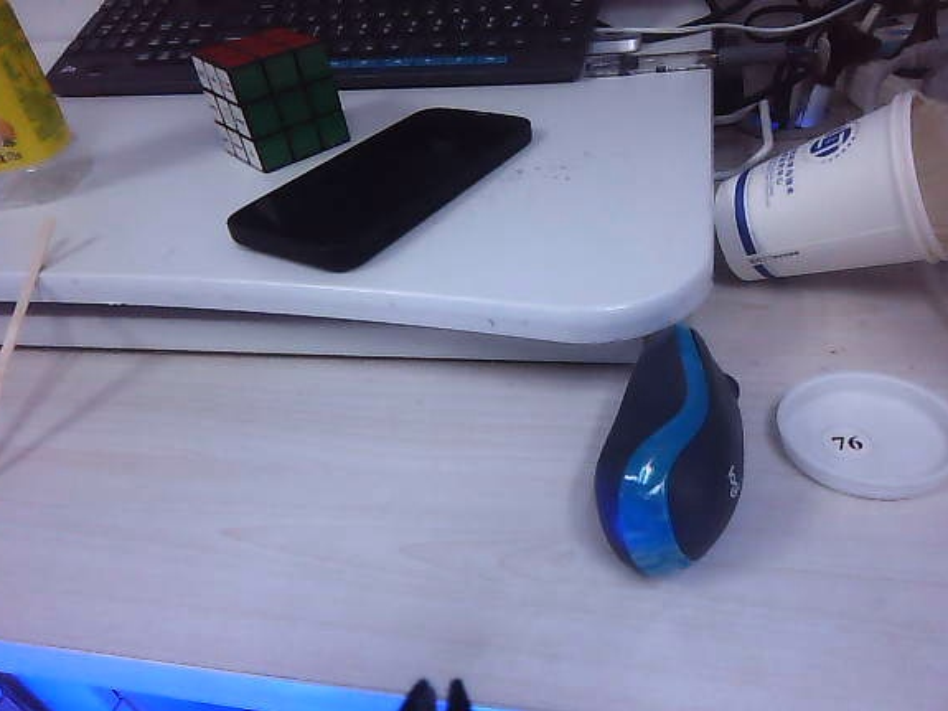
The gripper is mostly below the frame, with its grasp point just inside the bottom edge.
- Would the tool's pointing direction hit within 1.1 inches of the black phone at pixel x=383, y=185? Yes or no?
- no
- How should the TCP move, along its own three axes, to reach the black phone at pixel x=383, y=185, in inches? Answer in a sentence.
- The TCP reaches the black phone at pixel x=383, y=185 after a tool-frame translation of 2.1 inches left, 1.1 inches up and 11.4 inches forward.
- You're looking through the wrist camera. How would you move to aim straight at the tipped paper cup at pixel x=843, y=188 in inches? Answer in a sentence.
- To point right at the tipped paper cup at pixel x=843, y=188, I need to shift 5.6 inches right and 1.4 inches up.
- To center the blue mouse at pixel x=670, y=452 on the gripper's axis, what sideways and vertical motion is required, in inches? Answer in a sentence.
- The in-plane displacement from the gripper axis to the blue mouse at pixel x=670, y=452 amounts to 2.2 inches right and 0.9 inches down.
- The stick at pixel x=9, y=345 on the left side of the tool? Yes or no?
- yes
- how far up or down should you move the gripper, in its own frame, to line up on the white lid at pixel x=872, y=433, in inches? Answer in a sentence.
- The up/down offset of the white lid at pixel x=872, y=433 from the tool axis, in the tool frame, is 1.8 inches down.
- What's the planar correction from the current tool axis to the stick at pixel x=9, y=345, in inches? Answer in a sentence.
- The alignment correction needed for the stick at pixel x=9, y=345 in gripper coordinates is 9.3 inches left and 1.7 inches down.
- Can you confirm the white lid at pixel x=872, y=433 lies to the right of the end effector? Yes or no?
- yes
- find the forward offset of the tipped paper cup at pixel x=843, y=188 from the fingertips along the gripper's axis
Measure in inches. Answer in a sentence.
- The fingertips would draw level with the tipped paper cup at pixel x=843, y=188 after a forward move of 9.0 inches.
